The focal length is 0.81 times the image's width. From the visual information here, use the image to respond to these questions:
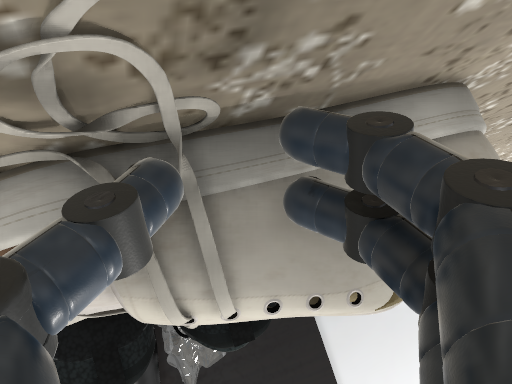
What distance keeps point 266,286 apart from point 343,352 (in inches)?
59.30

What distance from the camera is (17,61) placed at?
98 mm

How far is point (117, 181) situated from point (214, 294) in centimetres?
6.0

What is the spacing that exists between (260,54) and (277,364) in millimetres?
1466

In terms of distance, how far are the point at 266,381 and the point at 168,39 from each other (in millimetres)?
1482

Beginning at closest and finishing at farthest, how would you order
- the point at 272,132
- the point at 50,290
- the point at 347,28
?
the point at 50,290, the point at 347,28, the point at 272,132

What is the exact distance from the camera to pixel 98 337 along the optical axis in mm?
244

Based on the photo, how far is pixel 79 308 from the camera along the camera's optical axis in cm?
9.1

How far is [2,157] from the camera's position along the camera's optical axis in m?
0.137

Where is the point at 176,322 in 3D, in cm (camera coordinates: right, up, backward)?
(-2.9, -4.7, -15.2)

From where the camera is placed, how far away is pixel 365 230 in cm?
11.0

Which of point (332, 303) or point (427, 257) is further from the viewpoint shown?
point (332, 303)

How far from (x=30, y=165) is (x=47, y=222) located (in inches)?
0.85

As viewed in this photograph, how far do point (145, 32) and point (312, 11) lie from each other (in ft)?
0.153

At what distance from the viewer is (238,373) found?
1.409m

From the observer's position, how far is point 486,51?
190 mm

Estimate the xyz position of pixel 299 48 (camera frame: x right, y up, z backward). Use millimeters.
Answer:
(14, 46, -134)

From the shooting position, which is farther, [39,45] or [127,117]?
[127,117]

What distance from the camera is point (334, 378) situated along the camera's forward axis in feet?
4.859

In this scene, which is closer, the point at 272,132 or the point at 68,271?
the point at 68,271

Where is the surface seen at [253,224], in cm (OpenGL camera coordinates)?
(-0.1, -1.3, -16.5)

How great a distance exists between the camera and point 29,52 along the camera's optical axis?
9.0 cm

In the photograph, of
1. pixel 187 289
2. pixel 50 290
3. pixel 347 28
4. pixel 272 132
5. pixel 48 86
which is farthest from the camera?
pixel 272 132
